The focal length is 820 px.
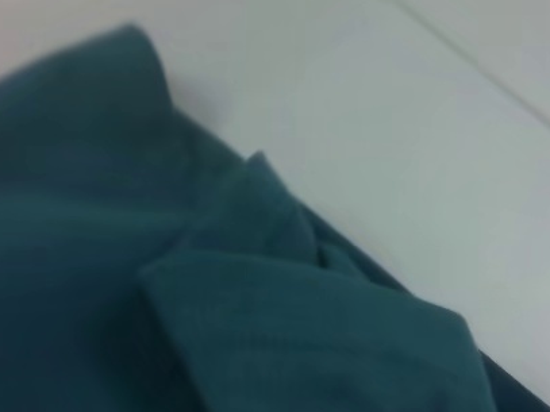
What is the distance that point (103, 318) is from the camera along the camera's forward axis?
244 millimetres

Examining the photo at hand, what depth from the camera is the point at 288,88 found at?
312 mm

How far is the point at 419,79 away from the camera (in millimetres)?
329

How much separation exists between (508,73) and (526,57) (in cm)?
1.5

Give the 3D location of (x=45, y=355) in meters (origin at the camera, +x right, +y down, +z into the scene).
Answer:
(-0.065, 0.043, 0.237)

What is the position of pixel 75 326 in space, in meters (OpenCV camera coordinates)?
(-0.058, 0.035, 0.242)

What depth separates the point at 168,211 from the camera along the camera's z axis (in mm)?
266

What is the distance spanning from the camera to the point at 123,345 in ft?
0.795

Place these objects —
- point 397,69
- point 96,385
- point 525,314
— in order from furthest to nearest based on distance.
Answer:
1. point 397,69
2. point 525,314
3. point 96,385

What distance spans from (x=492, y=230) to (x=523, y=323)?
0.037 meters

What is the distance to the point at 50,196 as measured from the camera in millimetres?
259

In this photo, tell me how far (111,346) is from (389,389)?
0.083 metres

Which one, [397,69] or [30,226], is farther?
[397,69]

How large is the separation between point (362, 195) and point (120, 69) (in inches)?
3.72

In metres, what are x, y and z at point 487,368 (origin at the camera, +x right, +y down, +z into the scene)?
(0.068, 0.052, 0.259)

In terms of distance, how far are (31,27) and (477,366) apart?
0.640ft

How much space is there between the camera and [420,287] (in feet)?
0.895

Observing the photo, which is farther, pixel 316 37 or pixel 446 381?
pixel 316 37

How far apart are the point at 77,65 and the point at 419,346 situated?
0.146 m

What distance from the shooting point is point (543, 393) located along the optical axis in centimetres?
25.9

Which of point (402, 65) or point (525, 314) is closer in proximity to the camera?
point (525, 314)

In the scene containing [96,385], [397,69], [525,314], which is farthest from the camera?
[397,69]

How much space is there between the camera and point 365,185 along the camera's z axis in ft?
0.961
